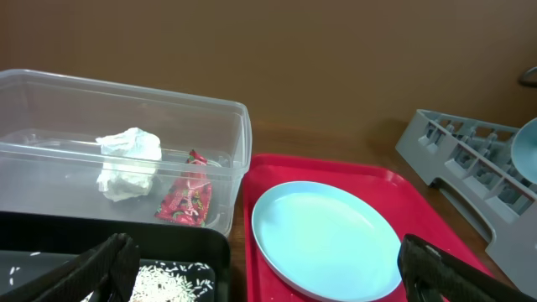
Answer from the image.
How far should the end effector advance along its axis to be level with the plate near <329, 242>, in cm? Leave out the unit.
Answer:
18.3
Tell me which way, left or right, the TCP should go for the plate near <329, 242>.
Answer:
right
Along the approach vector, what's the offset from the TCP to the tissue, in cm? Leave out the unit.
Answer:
19.9
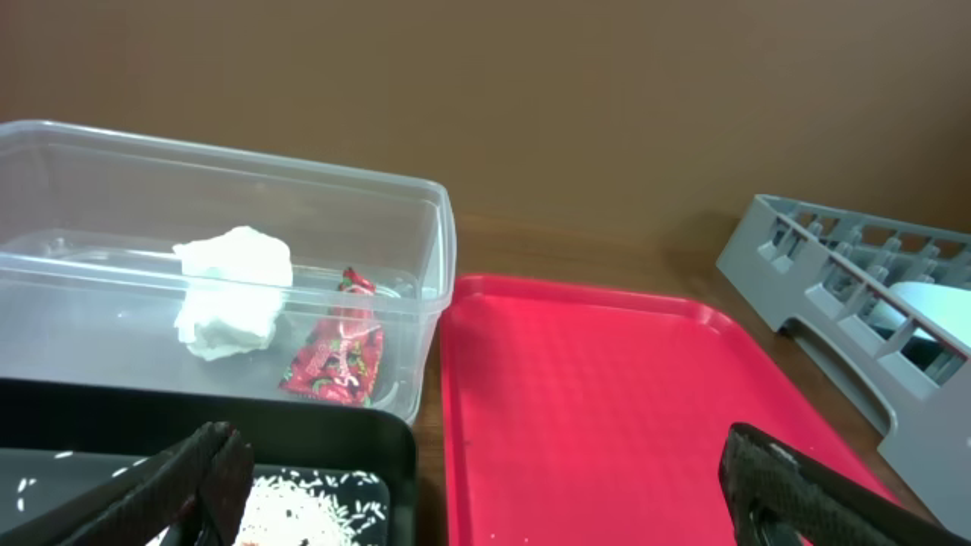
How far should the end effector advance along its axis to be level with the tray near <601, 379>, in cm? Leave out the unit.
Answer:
24.5
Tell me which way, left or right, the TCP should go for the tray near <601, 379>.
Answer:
right
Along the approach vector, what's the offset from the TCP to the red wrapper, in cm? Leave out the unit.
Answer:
18.8
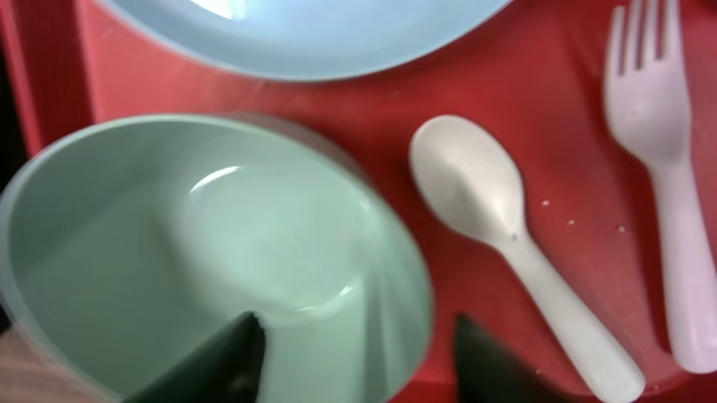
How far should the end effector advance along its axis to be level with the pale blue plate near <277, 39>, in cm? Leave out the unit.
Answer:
6.5
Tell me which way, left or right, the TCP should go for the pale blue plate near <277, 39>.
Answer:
left
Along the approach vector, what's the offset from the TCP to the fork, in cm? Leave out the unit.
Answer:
5.5
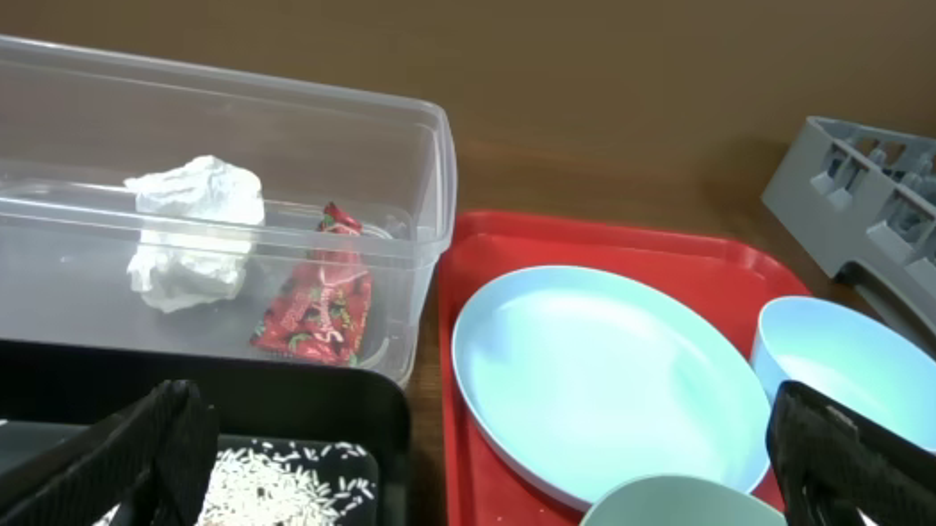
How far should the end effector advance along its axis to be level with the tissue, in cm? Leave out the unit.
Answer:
20.0
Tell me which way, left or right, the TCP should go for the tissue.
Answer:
left
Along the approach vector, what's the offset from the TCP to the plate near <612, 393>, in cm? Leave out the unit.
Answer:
18.7
